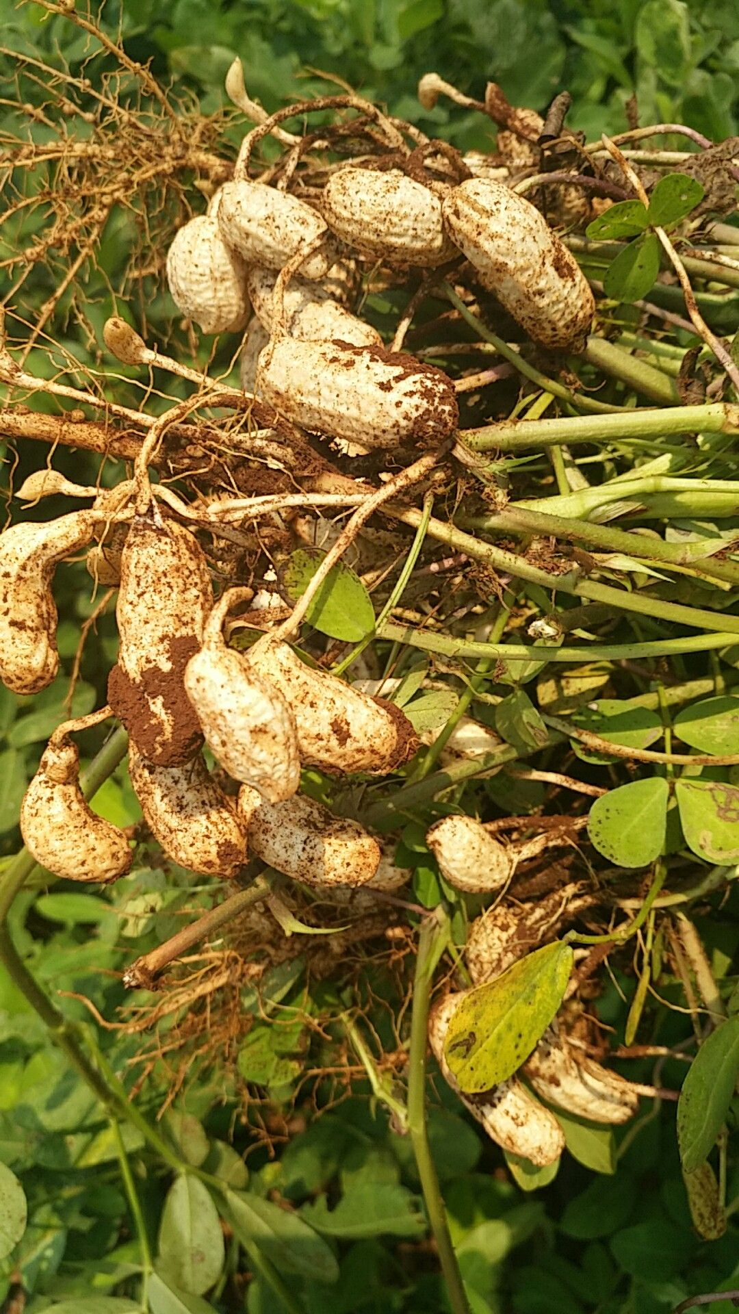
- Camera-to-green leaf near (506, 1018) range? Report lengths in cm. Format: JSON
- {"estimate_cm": 23}
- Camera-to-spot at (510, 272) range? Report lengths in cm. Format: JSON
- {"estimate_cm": 22}
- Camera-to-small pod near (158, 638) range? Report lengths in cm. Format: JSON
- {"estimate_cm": 21}
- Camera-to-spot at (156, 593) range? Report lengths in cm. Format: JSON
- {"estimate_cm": 21}
